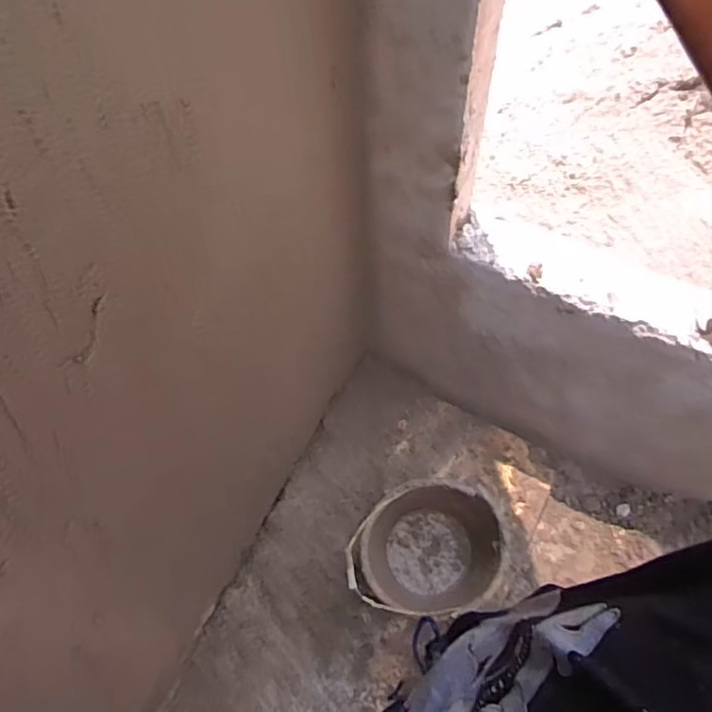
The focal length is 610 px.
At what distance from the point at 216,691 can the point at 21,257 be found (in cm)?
103.8

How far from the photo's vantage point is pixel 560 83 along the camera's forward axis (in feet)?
4.645

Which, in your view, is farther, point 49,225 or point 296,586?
point 296,586

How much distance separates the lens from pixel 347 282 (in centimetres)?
113.9

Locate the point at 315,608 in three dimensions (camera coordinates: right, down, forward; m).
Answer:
(-0.083, 0.522, 1.270)

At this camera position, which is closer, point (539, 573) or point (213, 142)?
point (213, 142)

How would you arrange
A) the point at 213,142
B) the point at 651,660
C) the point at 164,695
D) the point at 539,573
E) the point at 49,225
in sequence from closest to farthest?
the point at 651,660 < the point at 49,225 < the point at 213,142 < the point at 164,695 < the point at 539,573

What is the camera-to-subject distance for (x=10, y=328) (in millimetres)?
483

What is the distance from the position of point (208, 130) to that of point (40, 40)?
0.696ft

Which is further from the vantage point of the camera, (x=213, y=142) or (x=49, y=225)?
(x=213, y=142)

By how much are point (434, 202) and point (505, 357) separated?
0.395 metres

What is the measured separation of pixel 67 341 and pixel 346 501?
2.976ft

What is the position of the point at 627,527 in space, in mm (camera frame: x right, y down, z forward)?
(587, 371, 1329)

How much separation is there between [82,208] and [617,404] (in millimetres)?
1020

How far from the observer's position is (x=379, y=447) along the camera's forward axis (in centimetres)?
140.8

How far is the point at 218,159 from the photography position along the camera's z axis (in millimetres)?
650

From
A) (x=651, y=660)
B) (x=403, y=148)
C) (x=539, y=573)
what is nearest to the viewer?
(x=651, y=660)

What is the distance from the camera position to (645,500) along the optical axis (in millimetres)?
1347

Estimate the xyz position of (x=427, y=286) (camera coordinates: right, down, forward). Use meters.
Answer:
(0.131, -0.128, 1.133)

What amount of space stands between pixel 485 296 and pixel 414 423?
439 millimetres

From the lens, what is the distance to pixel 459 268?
105.8 cm

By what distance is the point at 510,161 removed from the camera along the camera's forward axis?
1.442 metres

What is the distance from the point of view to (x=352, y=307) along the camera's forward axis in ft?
3.965
